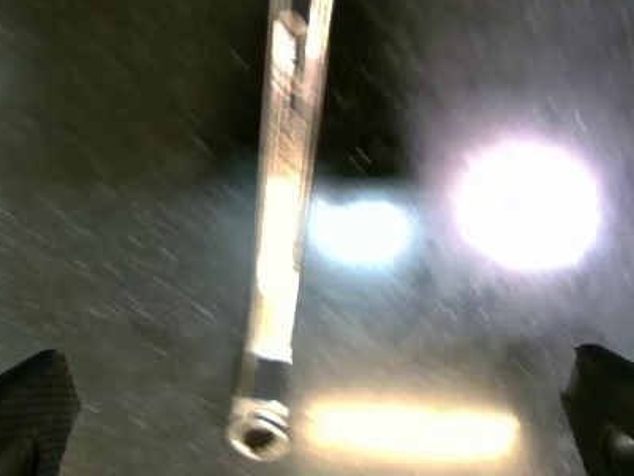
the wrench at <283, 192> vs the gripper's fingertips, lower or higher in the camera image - higher
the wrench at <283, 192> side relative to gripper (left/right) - left
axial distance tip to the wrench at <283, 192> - 6.3cm
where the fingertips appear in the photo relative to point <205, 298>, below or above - below
